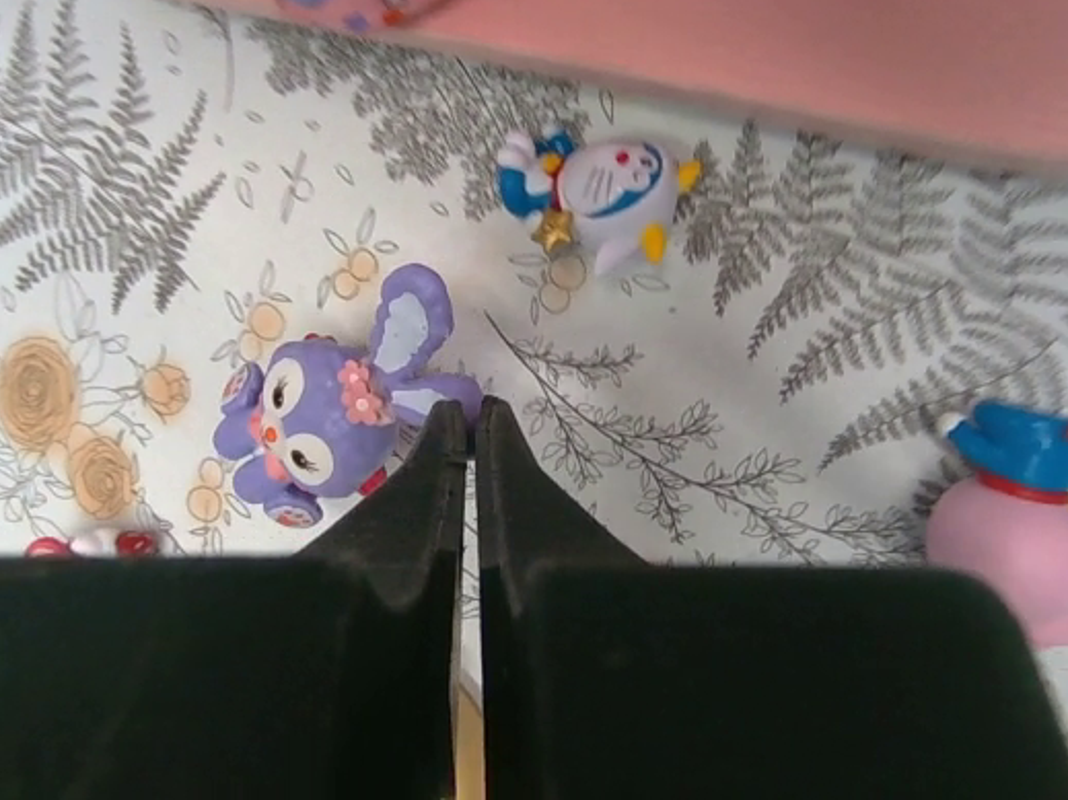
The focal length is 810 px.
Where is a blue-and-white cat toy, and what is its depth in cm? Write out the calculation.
Location: (608, 194)
Opposite edges: (499, 152), (670, 228)
Apparent size = sqrt((670 - 499)^2 + (228 - 152)^2) = 187 px
Physical size ≈ 4.5 cm
Depth = focal length * physical size / apparent size = 810 * 4.5 / 187 = 19.5 cm
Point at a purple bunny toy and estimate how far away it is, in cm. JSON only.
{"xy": [309, 424], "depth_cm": 17.0}
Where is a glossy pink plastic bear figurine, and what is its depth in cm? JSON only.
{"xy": [1009, 527], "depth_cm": 15.5}
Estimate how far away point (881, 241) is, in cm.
18.7
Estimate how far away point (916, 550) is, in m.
0.182
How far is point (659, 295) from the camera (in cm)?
20.5
